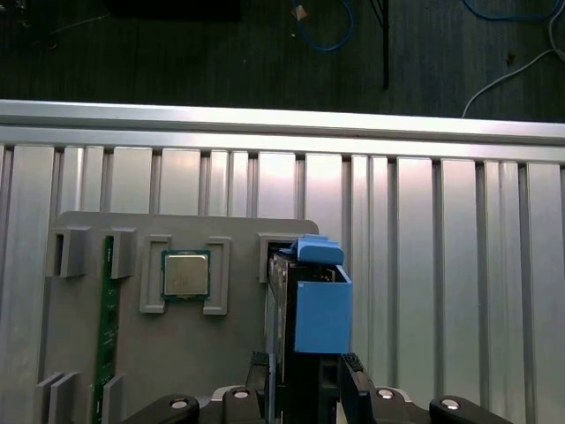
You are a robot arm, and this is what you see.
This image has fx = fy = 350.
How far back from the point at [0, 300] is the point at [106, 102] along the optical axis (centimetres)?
82.5 centimeters
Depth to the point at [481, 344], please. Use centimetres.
29.3 centimeters
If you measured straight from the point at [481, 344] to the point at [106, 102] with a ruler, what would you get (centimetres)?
117.6 centimeters
